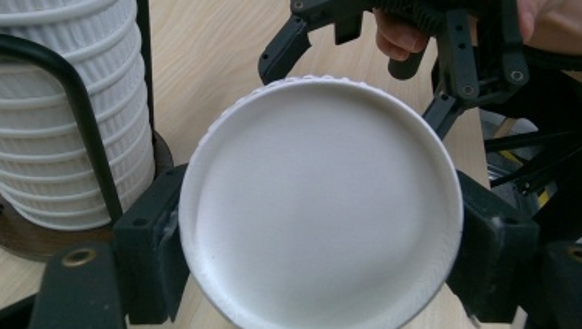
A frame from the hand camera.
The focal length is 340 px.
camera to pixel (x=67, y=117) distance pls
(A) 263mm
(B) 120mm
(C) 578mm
(B) 120mm
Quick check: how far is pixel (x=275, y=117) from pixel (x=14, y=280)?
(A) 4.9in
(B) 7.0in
(B) 7.0in
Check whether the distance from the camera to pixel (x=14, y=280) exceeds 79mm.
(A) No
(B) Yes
(B) Yes
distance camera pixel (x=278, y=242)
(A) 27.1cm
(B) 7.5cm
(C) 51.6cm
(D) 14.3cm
(B) 7.5cm
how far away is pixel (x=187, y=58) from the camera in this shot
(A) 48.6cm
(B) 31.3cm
(B) 31.3cm
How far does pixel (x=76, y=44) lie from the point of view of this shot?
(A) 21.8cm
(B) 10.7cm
(B) 10.7cm
